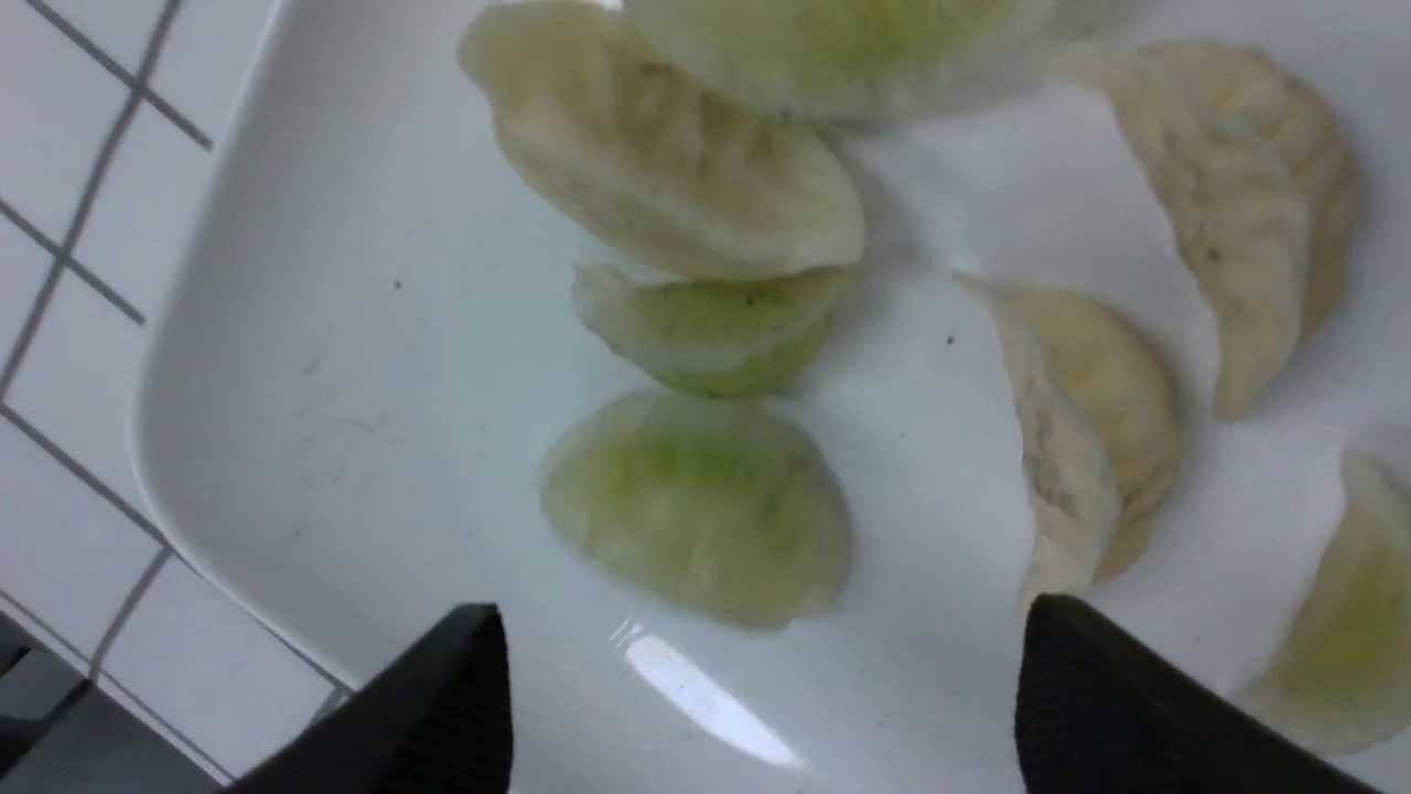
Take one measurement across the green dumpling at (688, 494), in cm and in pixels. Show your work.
Actual span ≈ 6.0 cm
Edges: (551, 449), (852, 549)
Apparent span = sqrt((852 - 551)^2 + (549 - 449)^2) = 317 px
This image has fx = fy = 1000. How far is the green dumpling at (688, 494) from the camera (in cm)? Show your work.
Depth = focal length * actual span / apparent span = 1000 * 6.0 / 317 = 18.9 cm
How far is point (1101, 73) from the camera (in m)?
0.149
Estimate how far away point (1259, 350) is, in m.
0.148
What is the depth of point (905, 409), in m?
0.175
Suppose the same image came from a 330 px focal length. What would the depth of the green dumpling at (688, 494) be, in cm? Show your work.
Depth = focal length * actual span / apparent span = 330 * 6.0 / 317 = 6.2 cm
